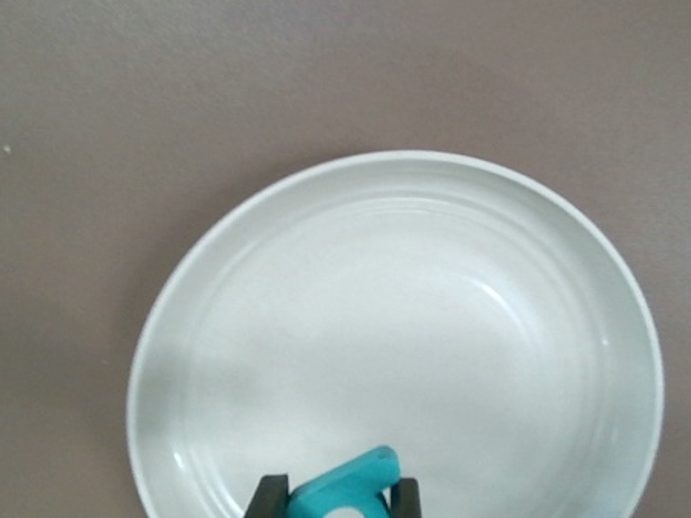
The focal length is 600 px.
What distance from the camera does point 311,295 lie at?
22.7 centimetres

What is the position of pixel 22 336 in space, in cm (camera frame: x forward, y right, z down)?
(23.0, -12.3, 3.0)

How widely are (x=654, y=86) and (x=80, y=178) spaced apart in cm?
22.1

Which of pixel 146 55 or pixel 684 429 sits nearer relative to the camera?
pixel 146 55

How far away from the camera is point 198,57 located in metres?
0.221

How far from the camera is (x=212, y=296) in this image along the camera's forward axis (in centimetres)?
21.8

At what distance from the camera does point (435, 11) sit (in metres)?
0.222

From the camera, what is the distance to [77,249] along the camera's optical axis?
0.227 metres

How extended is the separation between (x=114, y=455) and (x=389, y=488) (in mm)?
139

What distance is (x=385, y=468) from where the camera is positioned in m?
0.144

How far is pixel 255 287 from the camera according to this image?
0.223 m

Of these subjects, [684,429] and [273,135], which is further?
[684,429]

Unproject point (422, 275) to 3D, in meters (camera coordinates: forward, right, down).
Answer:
(0.228, 0.030, 0.006)

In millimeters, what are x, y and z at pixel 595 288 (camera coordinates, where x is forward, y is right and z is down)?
(219, 95, 11)

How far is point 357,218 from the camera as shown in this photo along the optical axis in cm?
22.1

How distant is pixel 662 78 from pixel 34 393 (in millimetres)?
273

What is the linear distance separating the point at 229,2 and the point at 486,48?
3.74 inches

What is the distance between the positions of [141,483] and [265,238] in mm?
99

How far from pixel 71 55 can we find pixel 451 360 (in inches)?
7.05

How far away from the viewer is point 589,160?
231mm
